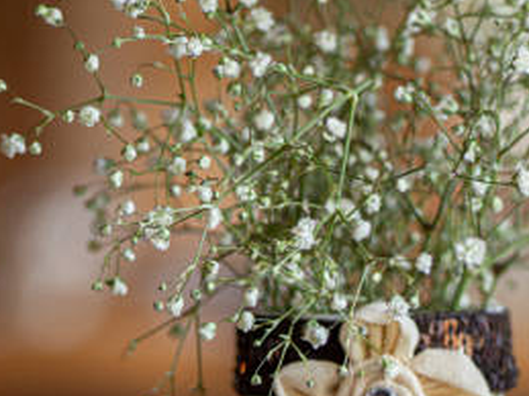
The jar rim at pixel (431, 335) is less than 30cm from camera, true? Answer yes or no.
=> No
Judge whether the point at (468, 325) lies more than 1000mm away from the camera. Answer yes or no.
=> No
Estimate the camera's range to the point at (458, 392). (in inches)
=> 25in
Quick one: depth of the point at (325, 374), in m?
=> 0.64m
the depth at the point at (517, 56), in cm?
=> 62cm
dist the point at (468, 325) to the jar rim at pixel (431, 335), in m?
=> 0.01m
